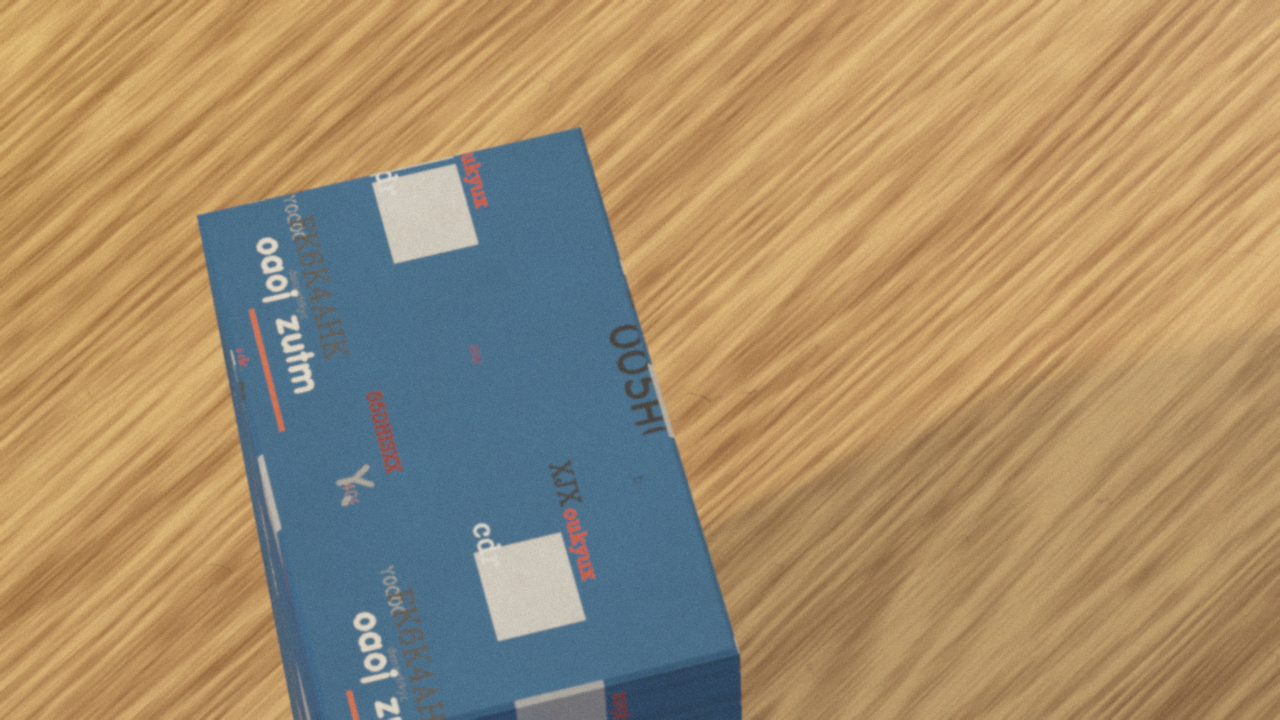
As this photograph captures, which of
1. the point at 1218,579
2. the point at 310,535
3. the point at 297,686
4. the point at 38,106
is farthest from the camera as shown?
the point at 38,106

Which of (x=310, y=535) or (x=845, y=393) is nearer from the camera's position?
(x=310, y=535)

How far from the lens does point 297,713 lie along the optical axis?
882 millimetres

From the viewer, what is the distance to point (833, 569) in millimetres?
936

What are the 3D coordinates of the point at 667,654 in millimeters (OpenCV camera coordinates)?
(4, 42, 739)

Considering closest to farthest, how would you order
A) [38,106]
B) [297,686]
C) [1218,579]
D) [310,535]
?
[310,535]
[297,686]
[1218,579]
[38,106]

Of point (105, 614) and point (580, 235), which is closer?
point (580, 235)

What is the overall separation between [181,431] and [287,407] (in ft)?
0.642

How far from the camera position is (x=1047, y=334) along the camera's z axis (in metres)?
0.960

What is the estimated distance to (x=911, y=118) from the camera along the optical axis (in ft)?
3.236

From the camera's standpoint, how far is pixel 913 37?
3.268ft

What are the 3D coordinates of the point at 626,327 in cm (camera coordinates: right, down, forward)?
(-0.2, -0.5, 76.8)

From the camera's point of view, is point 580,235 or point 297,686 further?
point 297,686

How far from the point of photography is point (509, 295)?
0.771 metres

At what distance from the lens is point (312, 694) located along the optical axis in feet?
2.505

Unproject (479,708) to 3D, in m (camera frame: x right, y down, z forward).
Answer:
(-0.023, 0.050, 0.735)

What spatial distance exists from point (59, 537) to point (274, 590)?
11.2cm

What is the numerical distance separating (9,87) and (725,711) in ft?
0.973

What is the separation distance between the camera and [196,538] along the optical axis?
37.14 inches

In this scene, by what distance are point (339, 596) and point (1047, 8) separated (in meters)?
0.299

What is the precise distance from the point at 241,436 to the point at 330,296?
5.7 cm

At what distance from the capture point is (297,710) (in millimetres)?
877

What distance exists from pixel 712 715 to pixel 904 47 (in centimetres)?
26.9
